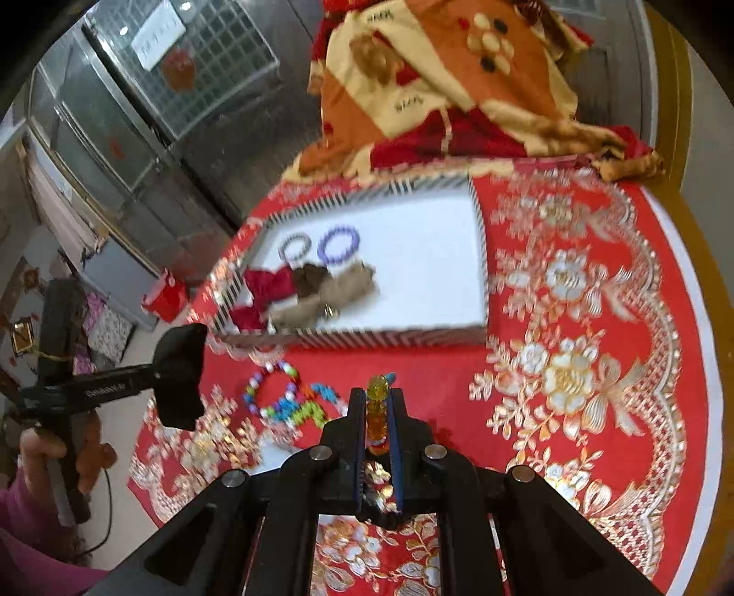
### Work out how far point <253, 317> is from the camera's viewpoint. Round it. Write numbers in words.
Thirty-four centimetres

### Depth to point <150, 369>, please. Round it. Write numbers in words.
Eighteen centimetres

### i need the depth for point <524, 118>
Round it. Write numbers in words.
Thirty-one centimetres

### Give me the range from the camera to point <511, 390>. Round it. Write numbers in words.
Twenty-one centimetres

### How far is point <430, 263> from where the picture was taken? Round it. Write numbers in words.
Thirty centimetres

